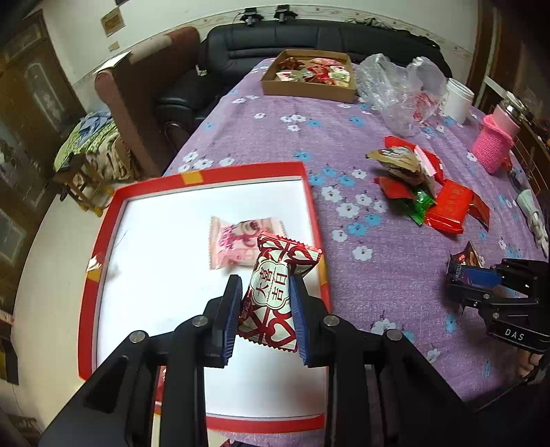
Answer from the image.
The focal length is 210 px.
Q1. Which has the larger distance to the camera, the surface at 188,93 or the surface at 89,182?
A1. surface at 89,182

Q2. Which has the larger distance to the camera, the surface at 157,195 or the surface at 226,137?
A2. surface at 226,137

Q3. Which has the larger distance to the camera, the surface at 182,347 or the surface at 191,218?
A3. surface at 191,218

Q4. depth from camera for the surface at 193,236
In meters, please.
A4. 0.226

